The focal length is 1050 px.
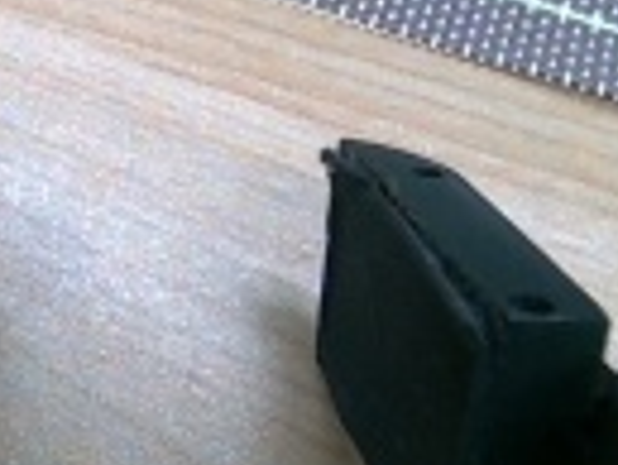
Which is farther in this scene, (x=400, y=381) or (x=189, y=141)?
(x=189, y=141)

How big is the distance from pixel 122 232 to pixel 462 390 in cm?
5.4

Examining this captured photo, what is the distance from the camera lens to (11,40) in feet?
0.414

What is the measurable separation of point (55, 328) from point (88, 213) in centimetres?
1.5

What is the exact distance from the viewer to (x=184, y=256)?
0.118 metres

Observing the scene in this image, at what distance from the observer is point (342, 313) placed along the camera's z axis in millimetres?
95

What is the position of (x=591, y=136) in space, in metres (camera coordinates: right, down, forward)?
(0.033, -0.012, 0.136)

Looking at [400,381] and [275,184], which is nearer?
[400,381]

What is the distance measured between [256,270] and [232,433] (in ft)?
0.062

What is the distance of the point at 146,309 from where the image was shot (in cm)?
11.3

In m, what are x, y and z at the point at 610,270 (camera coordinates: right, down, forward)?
(0.033, 0.004, 0.128)

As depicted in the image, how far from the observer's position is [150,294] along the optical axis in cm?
11.4

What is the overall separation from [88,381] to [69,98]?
0.036 metres

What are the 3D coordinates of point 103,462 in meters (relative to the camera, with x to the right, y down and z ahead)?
(-0.021, 0.023, 0.105)

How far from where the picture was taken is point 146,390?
10.9 centimetres

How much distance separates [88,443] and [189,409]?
11mm

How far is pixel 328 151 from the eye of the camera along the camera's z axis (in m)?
0.097

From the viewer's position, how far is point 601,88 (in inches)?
5.52

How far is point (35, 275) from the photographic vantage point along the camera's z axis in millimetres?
112

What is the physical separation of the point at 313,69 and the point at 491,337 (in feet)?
0.221
